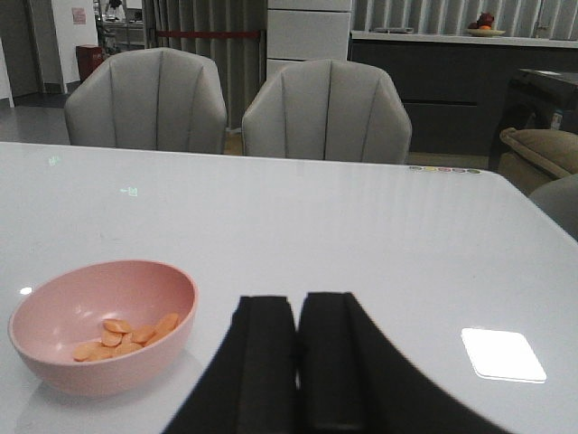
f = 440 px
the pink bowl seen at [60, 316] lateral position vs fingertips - Left by 7.1 in
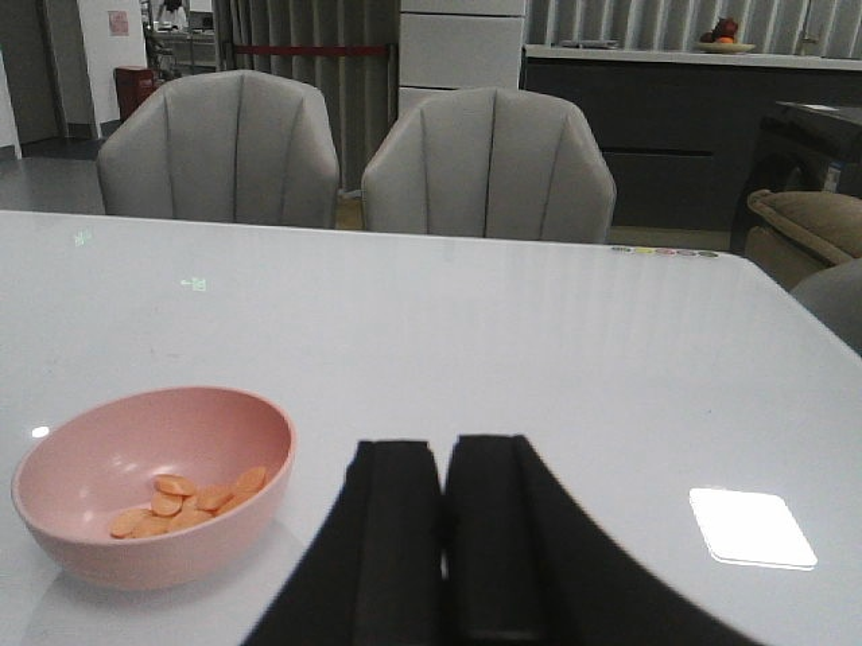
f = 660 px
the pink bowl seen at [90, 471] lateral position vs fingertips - Left by 7.1 in
